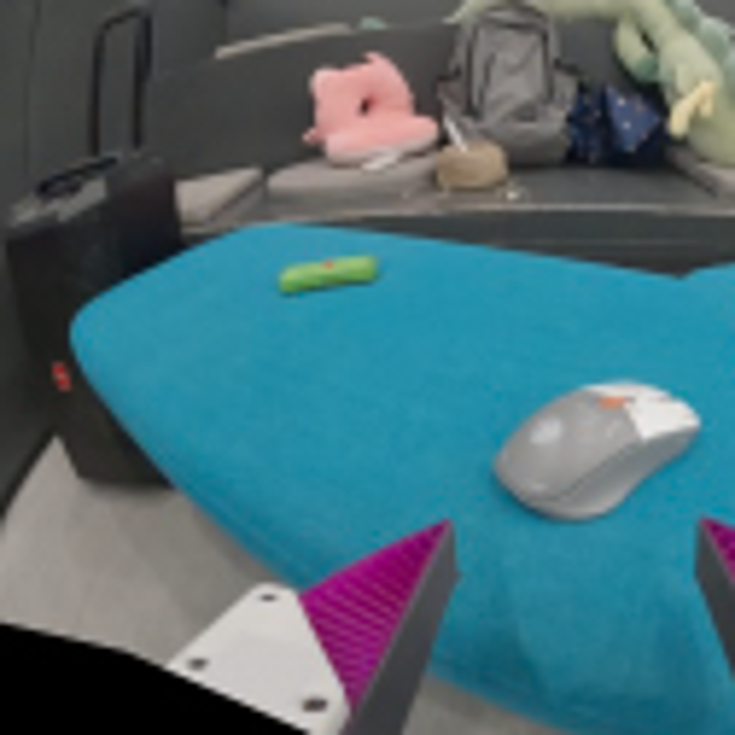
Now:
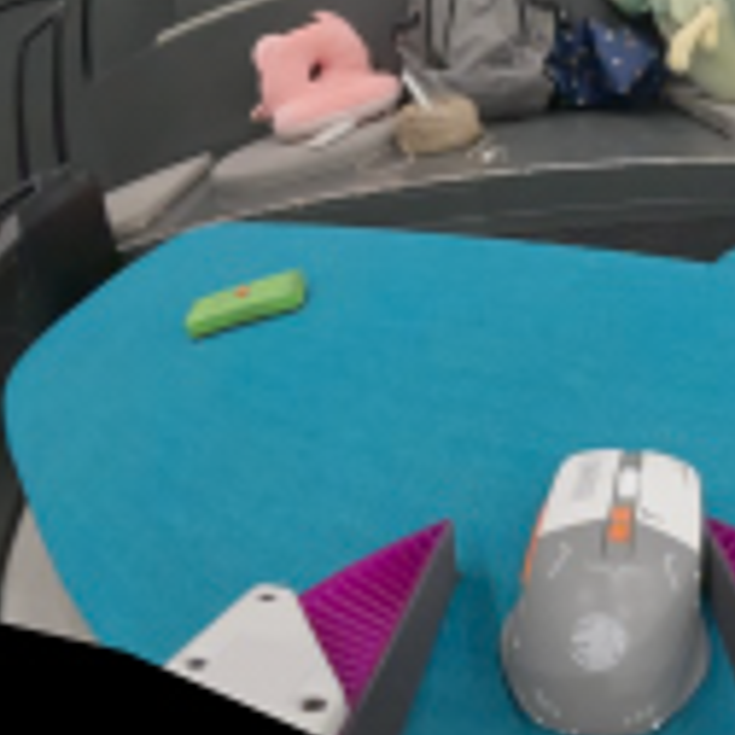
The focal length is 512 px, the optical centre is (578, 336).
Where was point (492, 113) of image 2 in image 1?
[518, 161]
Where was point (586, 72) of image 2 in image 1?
[599, 132]
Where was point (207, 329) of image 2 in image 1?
[297, 287]
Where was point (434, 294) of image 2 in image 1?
[475, 280]
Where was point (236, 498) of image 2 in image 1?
[334, 377]
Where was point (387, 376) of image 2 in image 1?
[445, 320]
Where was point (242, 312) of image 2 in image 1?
[327, 277]
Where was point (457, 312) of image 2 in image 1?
[493, 291]
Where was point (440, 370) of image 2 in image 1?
[481, 319]
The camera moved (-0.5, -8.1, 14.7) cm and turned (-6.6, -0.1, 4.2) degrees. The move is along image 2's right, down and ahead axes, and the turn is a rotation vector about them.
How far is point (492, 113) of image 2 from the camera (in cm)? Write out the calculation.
Same point in image 1: (518, 161)
Lens distortion: too large to triangulate
Estimated depth ≈ 97.0 cm
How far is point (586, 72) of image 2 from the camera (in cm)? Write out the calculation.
Same point in image 1: (599, 132)
Lens distortion: too large to triangulate
Estimated depth ≈ 99.9 cm
